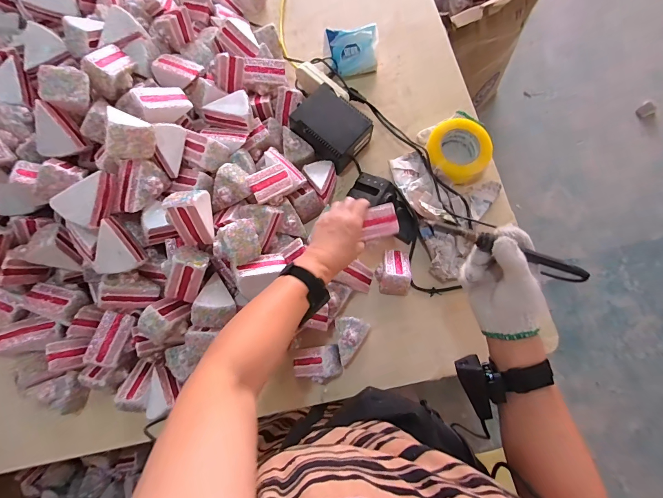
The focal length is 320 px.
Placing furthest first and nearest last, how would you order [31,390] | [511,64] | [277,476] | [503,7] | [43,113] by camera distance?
[511,64]
[503,7]
[31,390]
[43,113]
[277,476]

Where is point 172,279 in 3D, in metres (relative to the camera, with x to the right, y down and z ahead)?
(-0.255, 0.049, 0.518)

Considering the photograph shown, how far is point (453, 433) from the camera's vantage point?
45.3 centimetres

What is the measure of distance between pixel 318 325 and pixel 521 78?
1.63m

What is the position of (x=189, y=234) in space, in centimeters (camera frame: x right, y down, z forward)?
(-22.9, -2.4, 52.1)

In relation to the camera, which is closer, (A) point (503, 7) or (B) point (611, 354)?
(A) point (503, 7)

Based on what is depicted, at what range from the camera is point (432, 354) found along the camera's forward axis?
0.62 metres

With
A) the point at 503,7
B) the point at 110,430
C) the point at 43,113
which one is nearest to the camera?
the point at 43,113

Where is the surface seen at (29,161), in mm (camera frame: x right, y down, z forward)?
(-525, -152, 561)

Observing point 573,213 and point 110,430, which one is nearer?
point 110,430

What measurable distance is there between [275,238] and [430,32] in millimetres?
625

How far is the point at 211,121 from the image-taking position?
2.105 ft

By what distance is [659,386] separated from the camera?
1273 mm

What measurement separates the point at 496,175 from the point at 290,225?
455mm

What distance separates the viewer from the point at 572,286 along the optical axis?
1349mm

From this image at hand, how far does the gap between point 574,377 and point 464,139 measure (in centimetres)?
113.3

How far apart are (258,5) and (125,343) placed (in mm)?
844

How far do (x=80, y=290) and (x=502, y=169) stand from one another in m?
1.60

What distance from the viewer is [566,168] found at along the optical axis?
159.2cm

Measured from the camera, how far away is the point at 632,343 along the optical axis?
1317 millimetres

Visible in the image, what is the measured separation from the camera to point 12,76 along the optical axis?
0.57 m

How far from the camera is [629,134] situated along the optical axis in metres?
1.50
